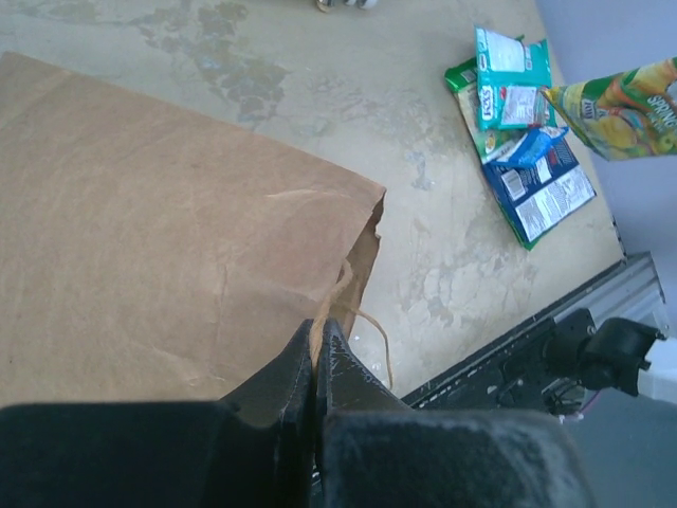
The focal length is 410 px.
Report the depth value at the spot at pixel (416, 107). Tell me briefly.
From the lens, the spot at pixel (416, 107) is about 57 centimeters away.
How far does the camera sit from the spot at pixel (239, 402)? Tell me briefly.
From the lens, the spot at pixel (239, 402) is about 7 centimeters away.
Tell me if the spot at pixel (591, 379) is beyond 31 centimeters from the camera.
yes
